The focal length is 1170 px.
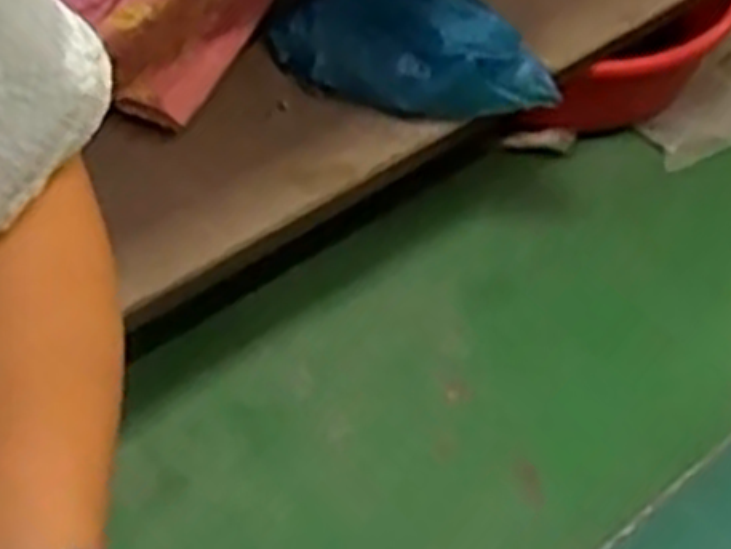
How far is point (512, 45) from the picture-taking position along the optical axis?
116.9 centimetres

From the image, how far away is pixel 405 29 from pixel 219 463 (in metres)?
0.481

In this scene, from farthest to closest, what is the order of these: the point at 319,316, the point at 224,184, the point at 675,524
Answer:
the point at 319,316
the point at 224,184
the point at 675,524

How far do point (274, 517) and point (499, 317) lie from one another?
0.345m

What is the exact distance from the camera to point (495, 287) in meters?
1.341

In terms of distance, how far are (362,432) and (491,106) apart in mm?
372

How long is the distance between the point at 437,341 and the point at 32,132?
0.969m

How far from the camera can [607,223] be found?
1.419 meters

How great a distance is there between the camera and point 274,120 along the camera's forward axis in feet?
4.038

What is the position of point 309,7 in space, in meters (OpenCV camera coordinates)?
(-0.060, -0.285, 1.252)

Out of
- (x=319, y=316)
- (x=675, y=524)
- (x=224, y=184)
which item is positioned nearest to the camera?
(x=675, y=524)

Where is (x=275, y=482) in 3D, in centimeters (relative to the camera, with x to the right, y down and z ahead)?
(-9.3, 21.5, 120.8)

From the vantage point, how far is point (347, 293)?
4.378 ft

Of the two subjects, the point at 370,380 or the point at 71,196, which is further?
the point at 370,380

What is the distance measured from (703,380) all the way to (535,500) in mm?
250

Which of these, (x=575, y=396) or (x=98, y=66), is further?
(x=575, y=396)

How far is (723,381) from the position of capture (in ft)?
4.281

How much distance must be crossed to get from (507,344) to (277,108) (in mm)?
365

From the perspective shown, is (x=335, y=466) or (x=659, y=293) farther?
(x=659, y=293)

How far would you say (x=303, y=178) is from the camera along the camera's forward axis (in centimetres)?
118.7

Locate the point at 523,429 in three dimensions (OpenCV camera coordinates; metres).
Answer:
(0.170, 0.167, 1.248)

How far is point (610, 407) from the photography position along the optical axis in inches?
49.84

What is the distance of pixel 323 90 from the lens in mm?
1242
